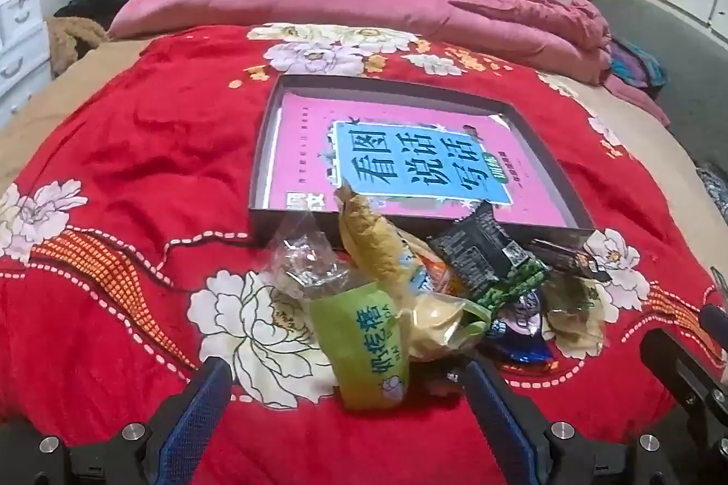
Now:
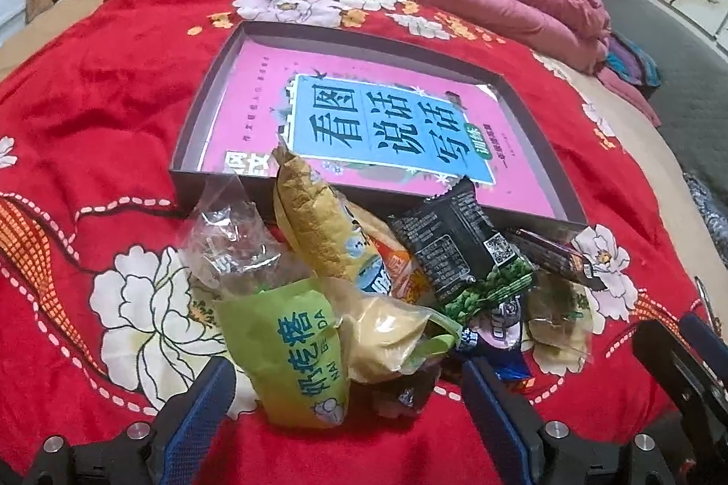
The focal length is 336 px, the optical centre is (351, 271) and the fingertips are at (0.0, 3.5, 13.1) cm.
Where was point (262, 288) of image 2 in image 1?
[341, 291]
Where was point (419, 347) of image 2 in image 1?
[459, 330]
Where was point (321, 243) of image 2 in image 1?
[381, 257]
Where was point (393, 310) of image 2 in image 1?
[438, 302]
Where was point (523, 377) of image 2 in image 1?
[547, 360]
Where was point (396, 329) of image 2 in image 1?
[442, 314]
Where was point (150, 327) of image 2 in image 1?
[242, 333]
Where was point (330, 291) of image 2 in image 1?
[391, 292]
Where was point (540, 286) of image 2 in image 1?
[555, 284]
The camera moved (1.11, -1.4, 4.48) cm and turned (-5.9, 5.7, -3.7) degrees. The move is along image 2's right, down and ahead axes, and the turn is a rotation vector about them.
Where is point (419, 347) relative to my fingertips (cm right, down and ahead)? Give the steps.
Same point in image 1: (459, 330)
Lens distortion: small
With the camera's turn undone = (459, 330) rotated by (5.9, -5.7, 3.7) degrees = (419, 299)
Shift in y = 299 - 347 = -48 px
Pixels from centre = 299 - 271 = 28 px
Depth = (focal length · move down - pixels from centre · move ahead) / shift = (336 · (-1.4) - 28 · 4.48) / (-48) = (-470.4 - 125.44) / (-48) = -595.84 / (-48) = 12.4 cm
Right of the camera = (x - centre x) · depth / focal length = (419 - 351) · 12.4 / 336 = 2.5 cm
Down from the camera = (y - centre y) · depth / focal length = (347 - 271) · 12.4 / 336 = 2.8 cm
Offset = (right, down, depth) - fingertips = (2.5, 2.8, 12.4) - (0.0, 3.5, 13.1) = (2.5, -0.7, -0.7) cm
Between the fingers? maybe
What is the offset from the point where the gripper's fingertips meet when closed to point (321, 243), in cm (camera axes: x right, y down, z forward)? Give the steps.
Same point in image 1: (381, 257)
Lens distortion: small
With the camera's turn undone = (381, 257) rotated by (5.9, -5.7, 3.7) degrees = (350, 223)
Shift in x = 350 - 321 = 29 px
Pixels from centre = 350 - 351 = -1 px
Depth = (focal length · move right - pixels from centre · move ahead) / shift = (336 · 1.11 - (-1) · 4.48) / 29 = (372.96 - (-4.48)) / 29 = 377.44 / 29 = 13.0 cm
Right of the camera = (x - centre x) · depth / focal length = (321 - 351) · 13.0 / 336 = -1.2 cm
Down from the camera = (y - centre y) · depth / focal length = (243 - 271) · 13.0 / 336 = -1.1 cm
Offset = (right, down, depth) - fingertips = (-1.2, -1.1, 13.0) - (0.0, 3.5, 13.1) = (-1.2, -4.6, -0.1) cm
Between the fingers? no
